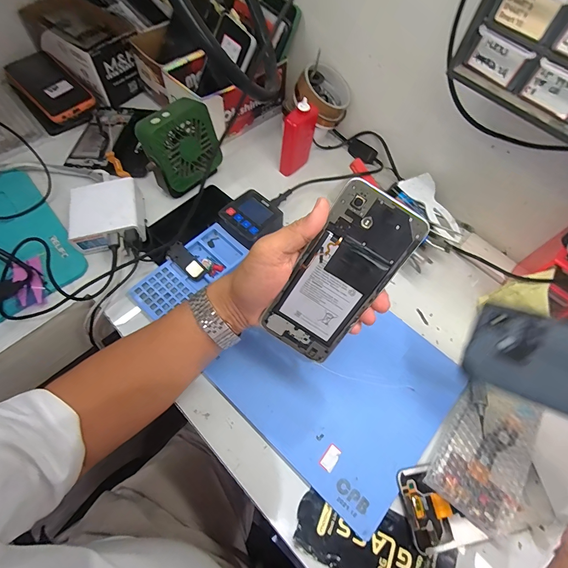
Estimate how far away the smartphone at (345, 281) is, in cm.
29.2
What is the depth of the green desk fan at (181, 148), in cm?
47.4
